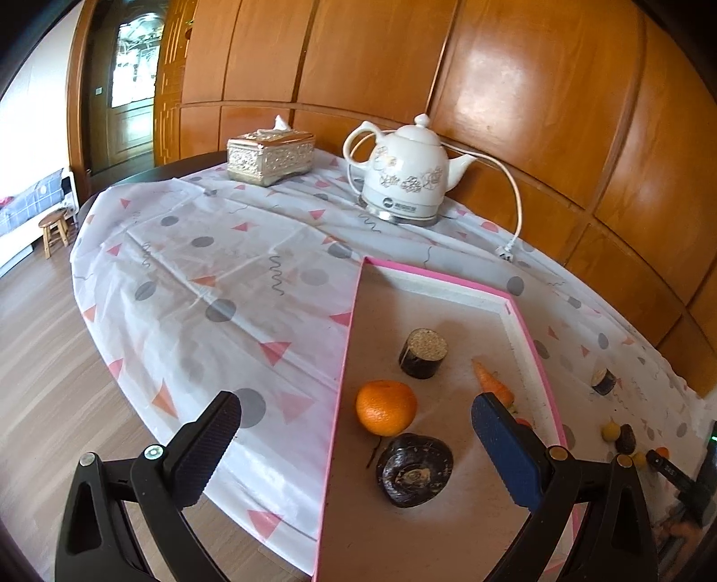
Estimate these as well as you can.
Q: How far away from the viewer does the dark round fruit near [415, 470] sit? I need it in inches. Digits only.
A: 5.4
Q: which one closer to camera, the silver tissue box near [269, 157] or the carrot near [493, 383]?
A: carrot
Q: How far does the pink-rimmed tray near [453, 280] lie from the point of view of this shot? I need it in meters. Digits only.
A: 0.296
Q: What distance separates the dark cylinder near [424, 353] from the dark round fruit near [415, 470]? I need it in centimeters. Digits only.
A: 9.3
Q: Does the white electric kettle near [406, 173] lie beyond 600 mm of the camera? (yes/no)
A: No.
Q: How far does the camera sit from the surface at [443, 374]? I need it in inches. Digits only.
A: 9.0
